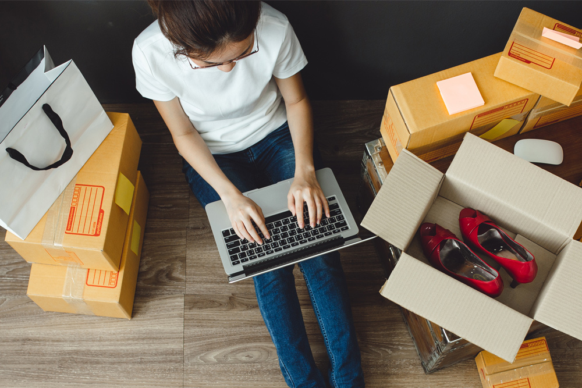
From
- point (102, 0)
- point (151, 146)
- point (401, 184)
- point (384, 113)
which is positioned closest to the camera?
point (401, 184)

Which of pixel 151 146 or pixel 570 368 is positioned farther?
pixel 151 146

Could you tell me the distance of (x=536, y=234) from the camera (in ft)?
3.10

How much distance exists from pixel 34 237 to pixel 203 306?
1.76 feet

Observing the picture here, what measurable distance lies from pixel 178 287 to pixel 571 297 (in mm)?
1093

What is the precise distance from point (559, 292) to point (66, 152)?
1199 millimetres

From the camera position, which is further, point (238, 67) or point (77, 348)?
point (77, 348)

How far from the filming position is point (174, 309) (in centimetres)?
137

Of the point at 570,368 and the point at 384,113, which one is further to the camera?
the point at 570,368

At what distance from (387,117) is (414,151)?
4.4 inches

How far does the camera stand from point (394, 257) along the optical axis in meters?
1.17

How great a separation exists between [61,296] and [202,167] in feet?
1.90

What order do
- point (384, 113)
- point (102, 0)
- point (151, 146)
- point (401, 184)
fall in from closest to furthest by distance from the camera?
point (401, 184), point (384, 113), point (102, 0), point (151, 146)

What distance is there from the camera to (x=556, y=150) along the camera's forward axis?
41.6 inches

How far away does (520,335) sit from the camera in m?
0.80

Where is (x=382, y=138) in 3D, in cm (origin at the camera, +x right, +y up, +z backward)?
(25, 15, -116)

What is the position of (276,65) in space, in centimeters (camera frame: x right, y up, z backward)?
(-4, 33, -107)

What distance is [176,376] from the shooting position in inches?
50.9

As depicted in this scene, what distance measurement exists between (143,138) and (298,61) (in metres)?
0.80

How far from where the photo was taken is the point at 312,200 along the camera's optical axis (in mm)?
1069

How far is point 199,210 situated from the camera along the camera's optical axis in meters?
1.50

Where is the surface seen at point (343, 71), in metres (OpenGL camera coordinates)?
(0.19, 0.44, -1.52)

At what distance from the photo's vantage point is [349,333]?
115cm
